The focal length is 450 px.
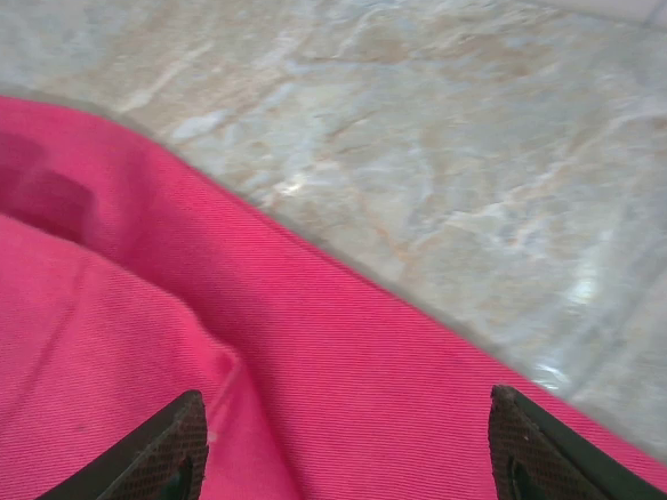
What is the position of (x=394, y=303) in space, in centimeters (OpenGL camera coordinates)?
(3.0, -2.6, -22.0)

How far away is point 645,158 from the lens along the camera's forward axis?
206mm

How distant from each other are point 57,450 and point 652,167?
1.036 ft

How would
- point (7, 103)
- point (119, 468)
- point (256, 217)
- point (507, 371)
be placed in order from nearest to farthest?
point (119, 468) → point (507, 371) → point (256, 217) → point (7, 103)

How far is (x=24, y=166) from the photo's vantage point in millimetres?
285

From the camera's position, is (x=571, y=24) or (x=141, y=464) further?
(x=571, y=24)

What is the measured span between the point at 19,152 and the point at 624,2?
1.154ft

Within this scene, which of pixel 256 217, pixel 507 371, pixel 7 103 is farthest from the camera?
pixel 7 103

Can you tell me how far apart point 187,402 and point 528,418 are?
6.2 cm

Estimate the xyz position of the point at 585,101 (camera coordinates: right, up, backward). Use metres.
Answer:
(0.124, 0.073, -0.217)

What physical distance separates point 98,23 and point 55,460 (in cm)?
26.7

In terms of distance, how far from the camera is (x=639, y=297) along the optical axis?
197mm

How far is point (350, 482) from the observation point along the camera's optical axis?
0.21 metres

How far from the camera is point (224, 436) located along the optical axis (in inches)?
8.21

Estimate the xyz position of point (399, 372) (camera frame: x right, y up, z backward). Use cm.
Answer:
(3.1, -5.8, -21.3)

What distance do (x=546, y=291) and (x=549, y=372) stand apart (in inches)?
1.44

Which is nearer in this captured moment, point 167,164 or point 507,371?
point 507,371

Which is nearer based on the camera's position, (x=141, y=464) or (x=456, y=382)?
(x=141, y=464)

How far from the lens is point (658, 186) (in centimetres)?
20.3

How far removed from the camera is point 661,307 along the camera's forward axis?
19.4 centimetres

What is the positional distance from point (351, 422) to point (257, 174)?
0.458 feet

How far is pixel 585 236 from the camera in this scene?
0.678ft

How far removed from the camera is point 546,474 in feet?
0.22
